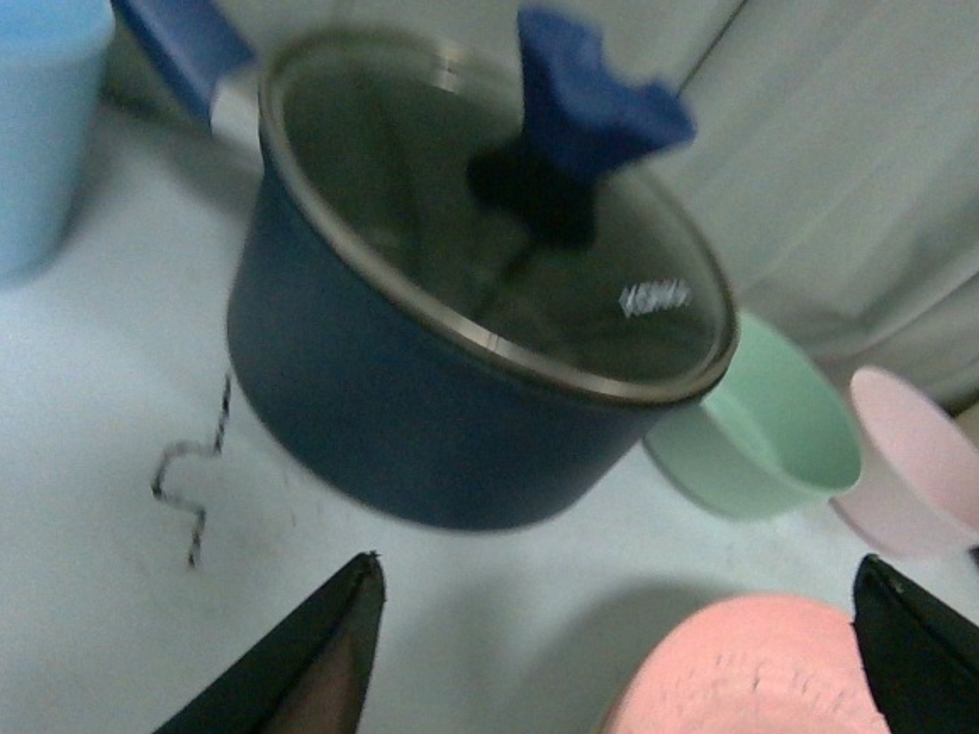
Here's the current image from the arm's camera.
how far sideways is the pink plate seen at (749, 716) from the tool tip
Give it in inches.
2.4 inches right
Forward distance along the approach axis, fingertips to the pink plate seen at (749, 716)? Give it in inches.
2.8 inches
In the gripper's own frame, what's the up/down move from the current aim to the pink plate seen at (749, 716)? Give it in inches.
5.3 inches down
